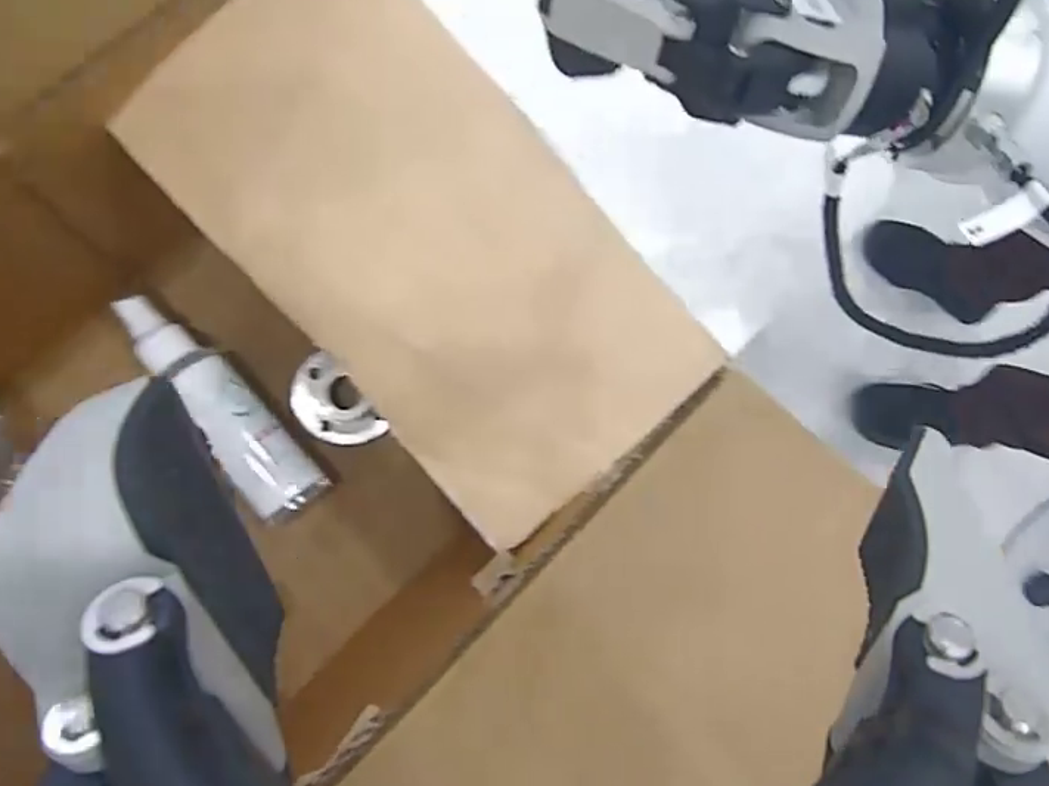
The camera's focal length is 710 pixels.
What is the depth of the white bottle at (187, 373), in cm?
36.0
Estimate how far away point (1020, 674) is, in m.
0.08
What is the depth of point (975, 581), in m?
0.09
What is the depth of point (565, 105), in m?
0.45
